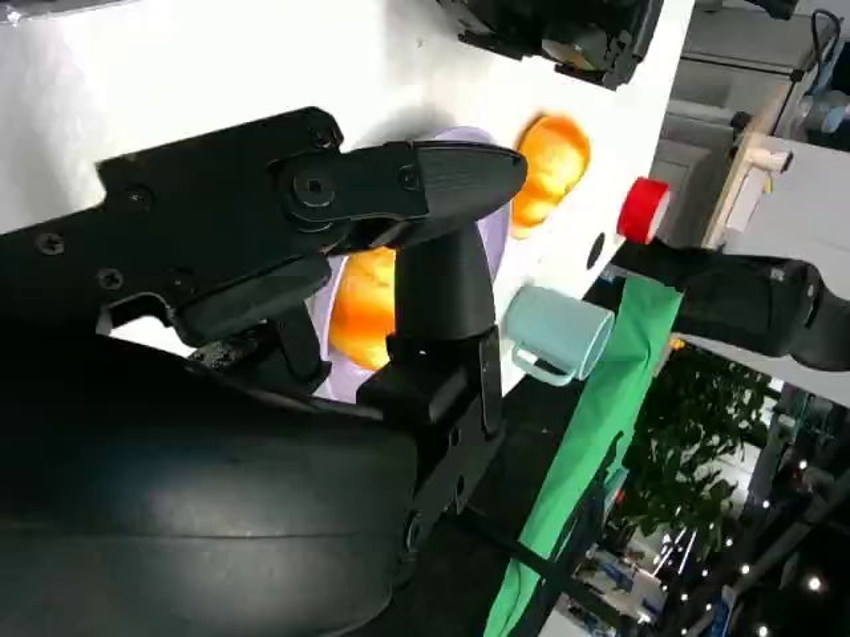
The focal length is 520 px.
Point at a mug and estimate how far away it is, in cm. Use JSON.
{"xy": [558, 333], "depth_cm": 52.4}
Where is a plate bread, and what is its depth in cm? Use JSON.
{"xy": [361, 299], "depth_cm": 27.7}
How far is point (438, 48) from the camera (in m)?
0.29
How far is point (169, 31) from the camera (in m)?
0.17
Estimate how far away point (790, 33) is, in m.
2.04
